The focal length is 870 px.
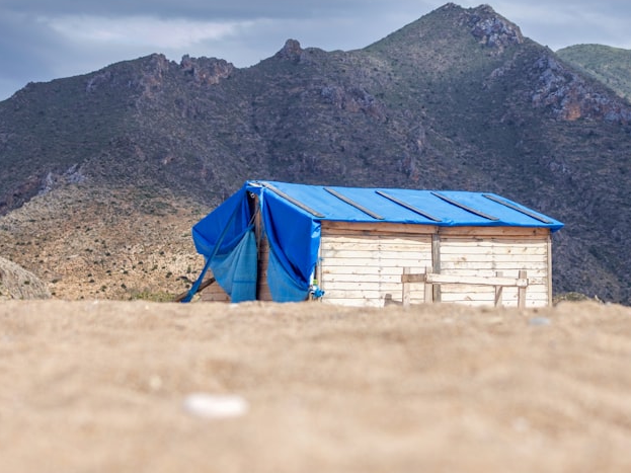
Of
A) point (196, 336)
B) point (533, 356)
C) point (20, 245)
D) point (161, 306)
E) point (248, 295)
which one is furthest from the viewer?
point (20, 245)

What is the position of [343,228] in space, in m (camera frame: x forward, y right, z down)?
(15.57, 0.51, -0.15)

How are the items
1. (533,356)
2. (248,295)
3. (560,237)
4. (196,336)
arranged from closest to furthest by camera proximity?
(533,356)
(196,336)
(248,295)
(560,237)

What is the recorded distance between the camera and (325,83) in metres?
60.8

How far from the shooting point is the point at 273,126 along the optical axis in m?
58.0

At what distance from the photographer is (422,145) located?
55.9m

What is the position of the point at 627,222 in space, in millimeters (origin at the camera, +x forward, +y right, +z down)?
(47825, 17576, -795)

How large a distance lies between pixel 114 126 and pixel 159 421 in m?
47.4

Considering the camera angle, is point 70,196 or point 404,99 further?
point 404,99

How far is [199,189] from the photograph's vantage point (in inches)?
1834

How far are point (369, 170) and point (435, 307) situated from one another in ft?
145

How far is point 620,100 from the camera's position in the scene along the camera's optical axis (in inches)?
2308

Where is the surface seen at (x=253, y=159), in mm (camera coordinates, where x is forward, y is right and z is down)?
(54114, -3815, -4787)

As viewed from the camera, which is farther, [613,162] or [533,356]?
[613,162]

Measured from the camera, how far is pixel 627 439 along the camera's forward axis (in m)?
4.03

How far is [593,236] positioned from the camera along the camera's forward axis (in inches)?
1884

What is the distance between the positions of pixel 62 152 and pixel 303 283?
35877 millimetres

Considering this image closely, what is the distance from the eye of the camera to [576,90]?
59.0 metres

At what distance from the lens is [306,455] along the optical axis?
3795mm

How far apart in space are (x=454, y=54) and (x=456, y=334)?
67.0 m

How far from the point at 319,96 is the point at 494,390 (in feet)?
185

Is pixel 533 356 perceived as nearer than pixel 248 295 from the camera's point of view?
Yes

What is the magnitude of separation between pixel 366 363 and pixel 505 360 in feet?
2.87
